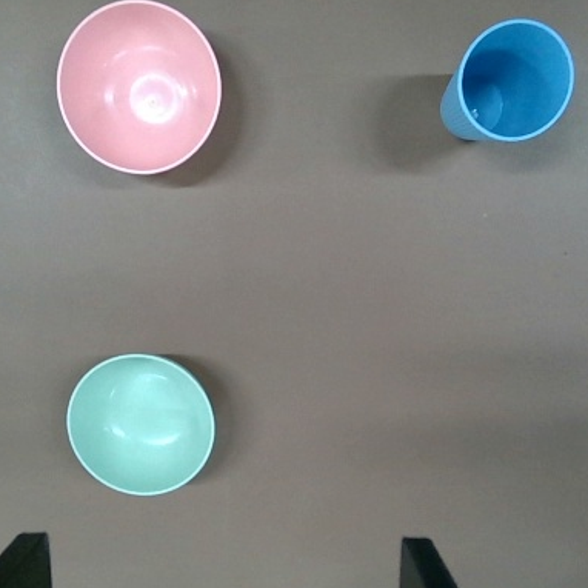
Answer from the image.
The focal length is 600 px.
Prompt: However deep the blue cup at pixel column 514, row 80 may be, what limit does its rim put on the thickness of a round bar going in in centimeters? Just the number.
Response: 7.6

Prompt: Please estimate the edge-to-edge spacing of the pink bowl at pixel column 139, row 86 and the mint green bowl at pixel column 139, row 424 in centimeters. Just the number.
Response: 16.5

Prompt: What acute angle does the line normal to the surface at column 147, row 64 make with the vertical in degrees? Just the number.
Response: 20

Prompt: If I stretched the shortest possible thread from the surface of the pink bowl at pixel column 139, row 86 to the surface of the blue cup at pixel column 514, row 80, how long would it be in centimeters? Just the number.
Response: 18.0

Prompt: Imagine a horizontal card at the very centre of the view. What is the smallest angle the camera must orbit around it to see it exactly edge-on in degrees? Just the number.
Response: 83

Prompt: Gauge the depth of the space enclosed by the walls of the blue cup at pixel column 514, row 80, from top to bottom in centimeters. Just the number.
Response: 9.9

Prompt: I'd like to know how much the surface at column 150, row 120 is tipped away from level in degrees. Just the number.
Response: 6

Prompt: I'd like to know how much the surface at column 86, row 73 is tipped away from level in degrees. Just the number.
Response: 49

